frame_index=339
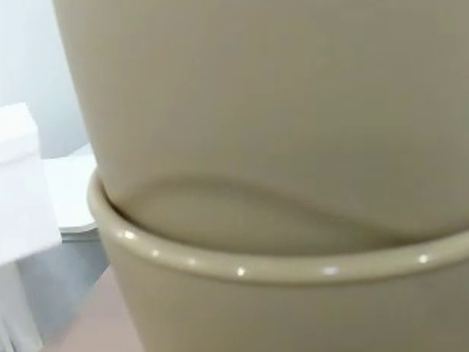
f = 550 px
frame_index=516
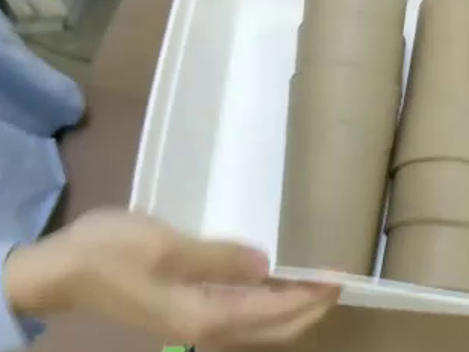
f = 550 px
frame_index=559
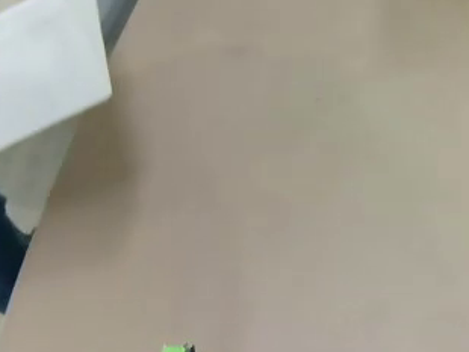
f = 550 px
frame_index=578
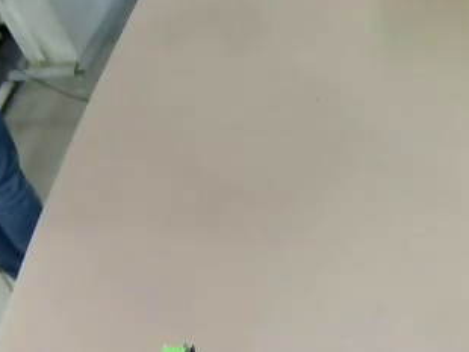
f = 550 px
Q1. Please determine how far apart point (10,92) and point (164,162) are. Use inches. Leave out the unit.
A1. 78

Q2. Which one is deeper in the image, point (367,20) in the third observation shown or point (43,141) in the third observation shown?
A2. point (43,141) in the third observation shown

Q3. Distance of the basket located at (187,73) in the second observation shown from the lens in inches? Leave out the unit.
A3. 15

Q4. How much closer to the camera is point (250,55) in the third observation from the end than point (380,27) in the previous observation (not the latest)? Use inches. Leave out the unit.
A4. 11

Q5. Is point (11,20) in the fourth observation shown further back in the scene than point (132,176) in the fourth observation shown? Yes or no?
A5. yes

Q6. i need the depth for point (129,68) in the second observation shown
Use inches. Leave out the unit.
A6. 29

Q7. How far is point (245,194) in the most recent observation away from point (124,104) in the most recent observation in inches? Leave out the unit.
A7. 10

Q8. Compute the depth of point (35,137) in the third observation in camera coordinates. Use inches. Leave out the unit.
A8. 83

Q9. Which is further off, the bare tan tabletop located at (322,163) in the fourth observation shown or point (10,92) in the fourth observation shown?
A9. point (10,92) in the fourth observation shown

